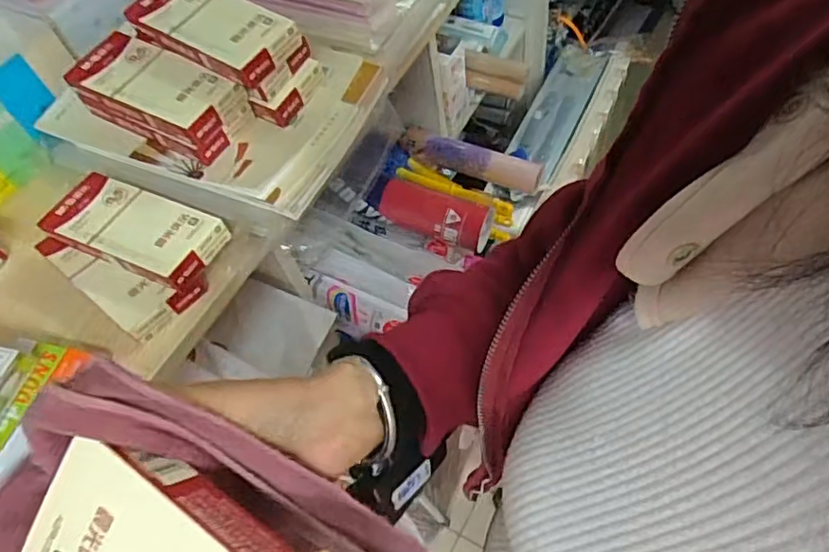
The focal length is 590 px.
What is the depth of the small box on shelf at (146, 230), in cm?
51.7
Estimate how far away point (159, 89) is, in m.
0.516
